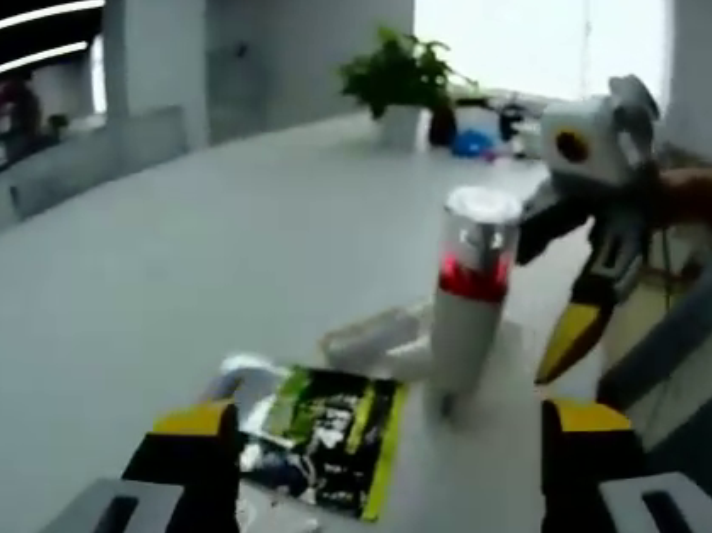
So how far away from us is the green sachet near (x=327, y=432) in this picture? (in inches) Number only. 9.3
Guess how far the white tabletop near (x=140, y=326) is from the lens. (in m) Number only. 0.337
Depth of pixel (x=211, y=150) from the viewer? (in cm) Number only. 109.6
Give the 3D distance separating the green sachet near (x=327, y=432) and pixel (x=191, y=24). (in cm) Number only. 291.2
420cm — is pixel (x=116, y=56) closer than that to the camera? Yes.
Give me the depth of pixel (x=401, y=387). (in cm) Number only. 27.0
